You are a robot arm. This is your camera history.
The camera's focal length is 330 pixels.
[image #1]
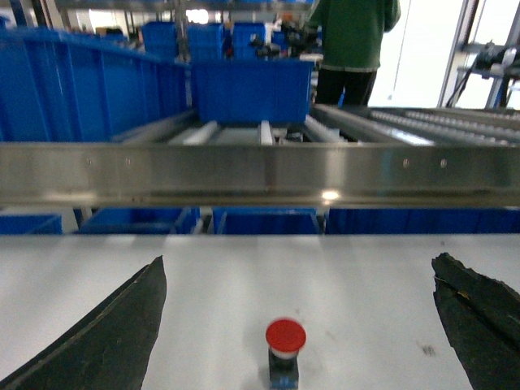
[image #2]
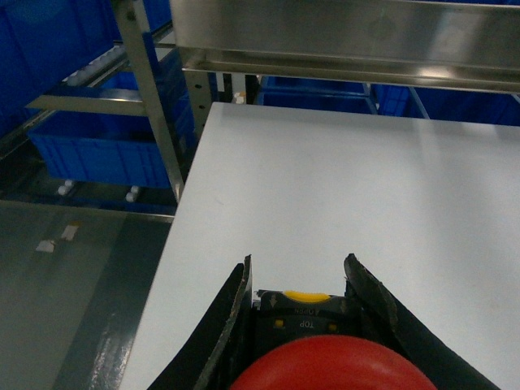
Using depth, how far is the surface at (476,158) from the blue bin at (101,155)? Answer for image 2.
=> 947 millimetres
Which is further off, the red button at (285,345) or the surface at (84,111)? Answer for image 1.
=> the surface at (84,111)
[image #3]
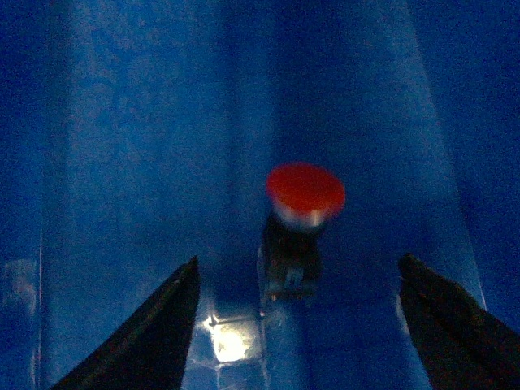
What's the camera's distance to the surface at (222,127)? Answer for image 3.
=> 253 millimetres
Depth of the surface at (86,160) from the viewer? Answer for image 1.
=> 463 millimetres
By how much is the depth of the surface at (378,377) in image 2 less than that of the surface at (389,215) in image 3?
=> 167 millimetres
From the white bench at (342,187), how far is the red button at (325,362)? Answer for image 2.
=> 387 millimetres
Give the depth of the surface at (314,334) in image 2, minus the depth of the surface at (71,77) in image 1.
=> -380 millimetres
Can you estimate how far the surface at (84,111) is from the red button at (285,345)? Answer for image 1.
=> 455 millimetres
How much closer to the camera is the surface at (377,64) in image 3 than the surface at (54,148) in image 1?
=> 187 millimetres
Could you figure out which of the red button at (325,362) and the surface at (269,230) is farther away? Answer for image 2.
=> the surface at (269,230)
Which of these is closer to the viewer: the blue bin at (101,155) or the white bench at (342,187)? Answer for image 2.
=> the white bench
